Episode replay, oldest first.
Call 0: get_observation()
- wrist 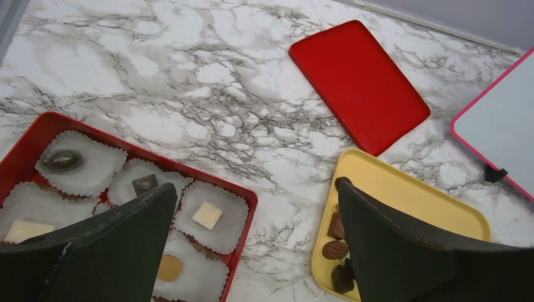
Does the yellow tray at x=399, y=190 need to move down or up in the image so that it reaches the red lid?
Up.
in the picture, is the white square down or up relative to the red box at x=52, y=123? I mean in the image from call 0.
Down.
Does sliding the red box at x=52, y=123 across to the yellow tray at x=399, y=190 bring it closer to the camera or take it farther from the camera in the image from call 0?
Farther.
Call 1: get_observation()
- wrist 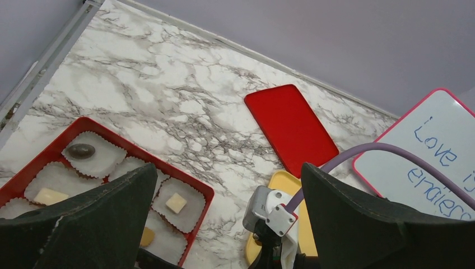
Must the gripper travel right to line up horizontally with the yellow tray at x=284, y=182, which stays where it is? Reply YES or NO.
YES.
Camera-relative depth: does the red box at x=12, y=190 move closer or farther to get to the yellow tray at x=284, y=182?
Farther.
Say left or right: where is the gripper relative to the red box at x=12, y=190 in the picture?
Right.
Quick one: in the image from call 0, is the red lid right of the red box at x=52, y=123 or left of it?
Right.
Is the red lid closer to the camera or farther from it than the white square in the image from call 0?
Farther.
